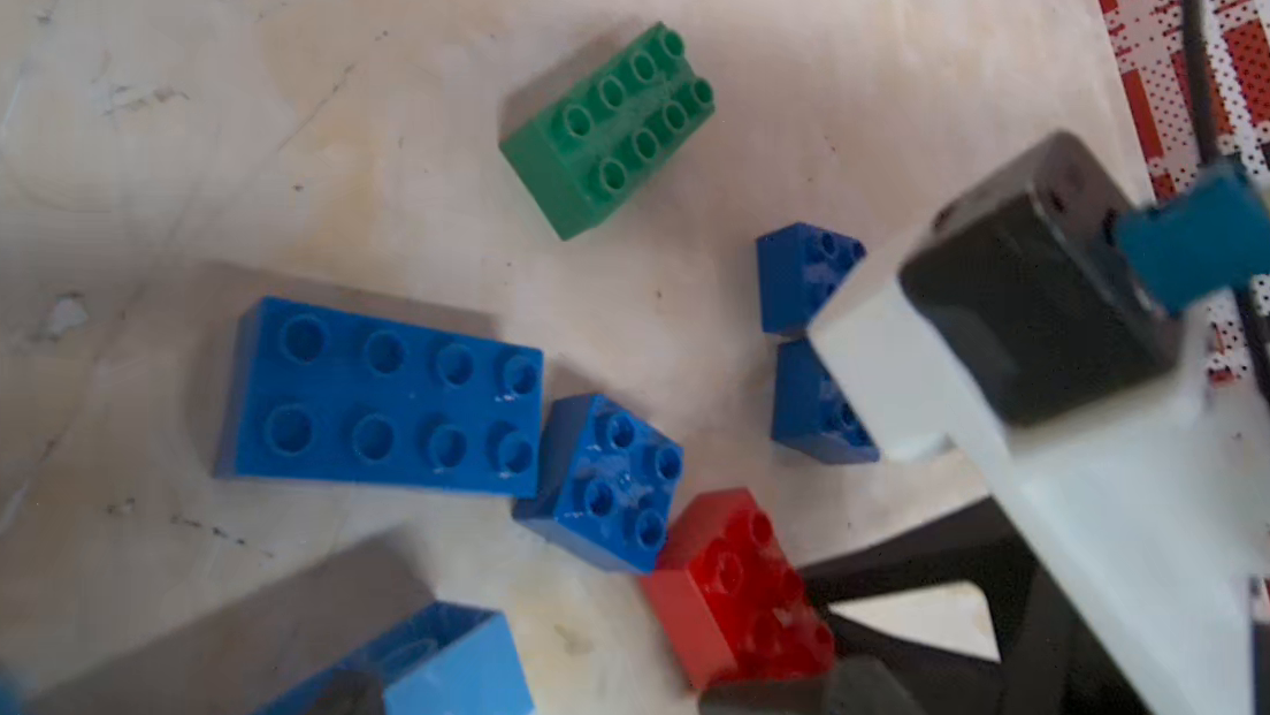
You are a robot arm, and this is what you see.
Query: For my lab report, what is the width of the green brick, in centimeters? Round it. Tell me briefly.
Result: To fit around the green brick, the fingers should spread 3 cm.
